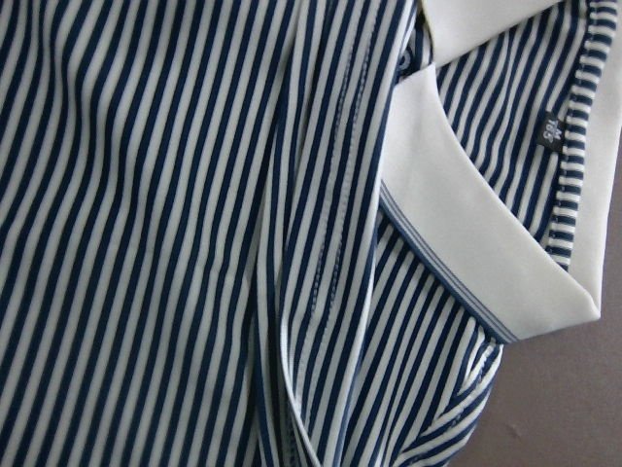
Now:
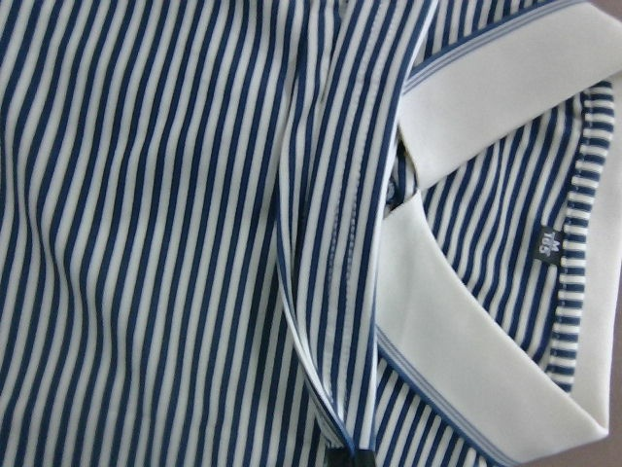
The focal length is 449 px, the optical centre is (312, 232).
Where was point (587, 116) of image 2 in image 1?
[592, 14]
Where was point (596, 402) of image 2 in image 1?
[590, 284]
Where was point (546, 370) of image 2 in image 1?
[545, 250]
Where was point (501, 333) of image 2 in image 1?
[504, 208]
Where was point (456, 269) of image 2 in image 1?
[463, 147]
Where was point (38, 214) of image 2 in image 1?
[53, 33]
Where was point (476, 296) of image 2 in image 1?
[482, 174]
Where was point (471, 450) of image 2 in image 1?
[471, 319]
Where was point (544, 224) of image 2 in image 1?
[549, 111]
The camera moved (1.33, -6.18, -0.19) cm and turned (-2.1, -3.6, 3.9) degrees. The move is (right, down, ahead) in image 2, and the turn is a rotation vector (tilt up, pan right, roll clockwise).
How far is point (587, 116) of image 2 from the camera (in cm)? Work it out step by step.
Same point in image 1: (592, 14)
Lens distortion: small
Without the rotation = (592, 14) rotated by (2.1, 3.6, -3.9) degrees = (622, -37)
Parallax in y = -37 − 116 = -153 px
Pixels from centre = -37 − 232 = -269 px
Depth = (focal length × move down − pixels from centre × move ahead) / parallax = (449 × (-6.18) − (-269) × (-0.19)) / (-153) = (-2774.82 − 51.11) / (-153) = -2825.93 / (-153) = 18.5 cm
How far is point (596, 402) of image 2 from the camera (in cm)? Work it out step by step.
Same point in image 1: (590, 284)
Lens distortion: small
Without the rotation = (590, 284) rotated by (2.1, 3.6, -3.9) degrees = (632, 249)
Parallax in y = 249 − 402 = -153 px
Pixels from centre = 249 − 232 = 17 px
Depth = (focal length × move down − pixels from centre × move ahead) / parallax = (449 × (-6.18) − 17 × (-0.19)) / (-153) = (-2774.82 − (-3.23)) / (-153) = -2771.59 / (-153) = 18.1 cm
